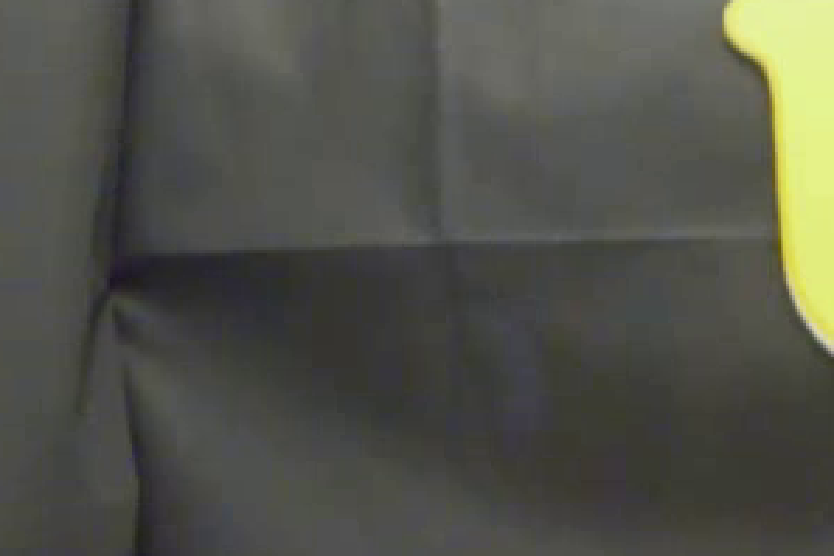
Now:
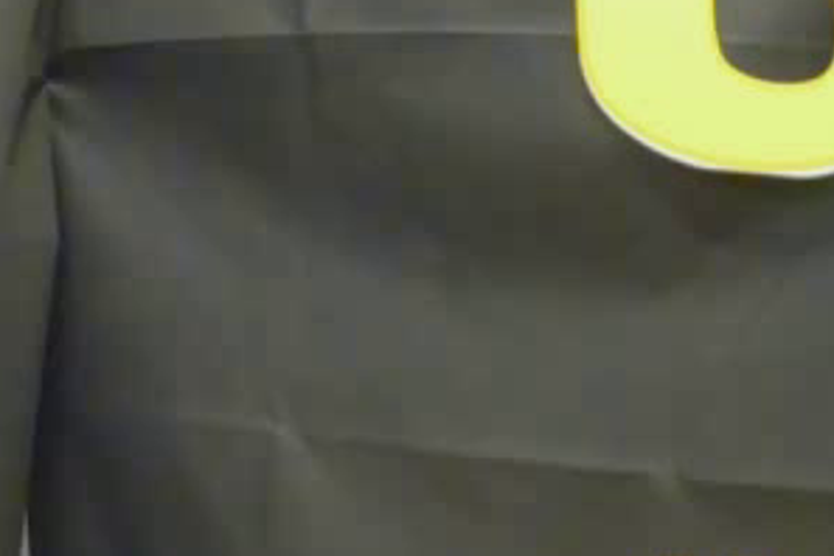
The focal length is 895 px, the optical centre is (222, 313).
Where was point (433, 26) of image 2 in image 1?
[606, 232]
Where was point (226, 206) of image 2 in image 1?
[348, 444]
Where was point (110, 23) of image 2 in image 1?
[191, 224]
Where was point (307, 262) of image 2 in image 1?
[454, 515]
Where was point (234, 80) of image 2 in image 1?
[351, 286]
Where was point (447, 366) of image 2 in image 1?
out of view
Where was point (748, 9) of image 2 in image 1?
out of view
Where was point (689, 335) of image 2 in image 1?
out of view
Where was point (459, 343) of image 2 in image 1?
out of view
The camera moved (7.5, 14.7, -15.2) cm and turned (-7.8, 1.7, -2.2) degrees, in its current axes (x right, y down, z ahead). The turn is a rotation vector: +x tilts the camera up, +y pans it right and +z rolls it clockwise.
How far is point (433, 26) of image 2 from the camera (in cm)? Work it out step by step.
Same point in image 1: (606, 232)
Lens distortion: too large to triangulate
Depth: about 76.5 cm
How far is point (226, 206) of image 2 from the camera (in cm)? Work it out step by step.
Same point in image 1: (348, 444)
Lens distortion: too large to triangulate
Depth: about 88.6 cm
